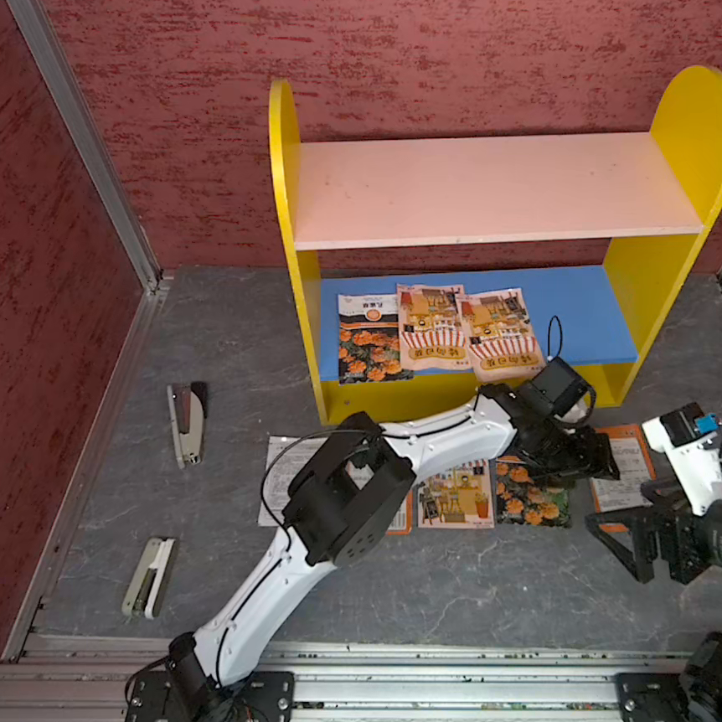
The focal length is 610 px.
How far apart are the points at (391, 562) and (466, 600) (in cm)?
11.7
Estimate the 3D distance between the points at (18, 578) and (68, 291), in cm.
43.5
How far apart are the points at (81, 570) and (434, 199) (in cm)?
71.5
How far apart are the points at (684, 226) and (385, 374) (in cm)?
44.7
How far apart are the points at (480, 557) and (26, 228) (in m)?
0.817
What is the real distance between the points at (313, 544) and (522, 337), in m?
0.487
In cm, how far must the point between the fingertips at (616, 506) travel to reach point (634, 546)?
9.9
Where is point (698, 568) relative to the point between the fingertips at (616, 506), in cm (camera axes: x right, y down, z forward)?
4.3, 2.9, -9.1
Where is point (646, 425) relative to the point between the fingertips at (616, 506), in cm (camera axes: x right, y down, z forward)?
0.8, -9.3, -6.1
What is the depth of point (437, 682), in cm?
78.5
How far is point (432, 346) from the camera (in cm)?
93.4
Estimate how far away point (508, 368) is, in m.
0.910
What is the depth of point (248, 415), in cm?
102.5
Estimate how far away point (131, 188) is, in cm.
111.3
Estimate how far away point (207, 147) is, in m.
1.040
